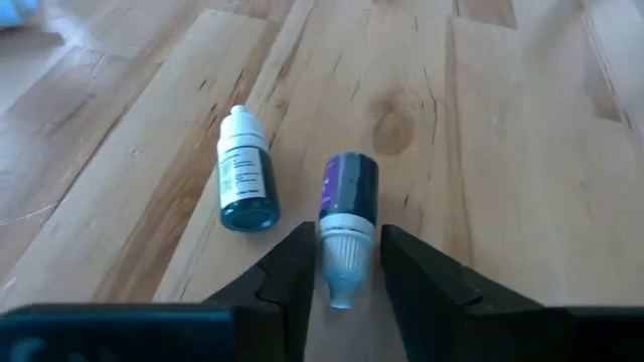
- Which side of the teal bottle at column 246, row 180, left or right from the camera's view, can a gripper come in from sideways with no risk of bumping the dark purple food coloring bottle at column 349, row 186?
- left
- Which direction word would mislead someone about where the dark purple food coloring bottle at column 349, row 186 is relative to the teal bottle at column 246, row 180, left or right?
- left
